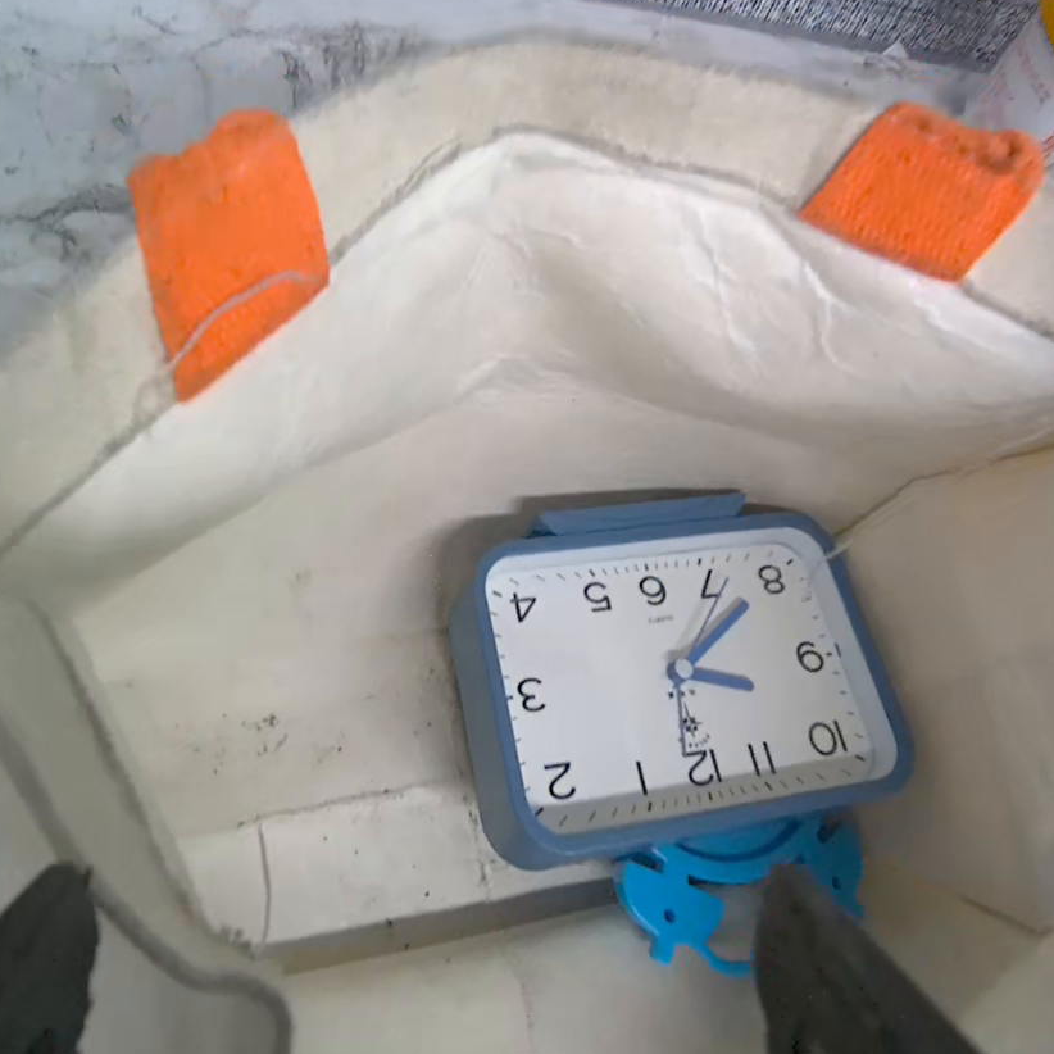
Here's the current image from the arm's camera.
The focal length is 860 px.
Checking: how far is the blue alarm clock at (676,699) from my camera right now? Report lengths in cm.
29.0 centimeters.
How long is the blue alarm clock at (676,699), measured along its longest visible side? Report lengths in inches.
5.8 inches.
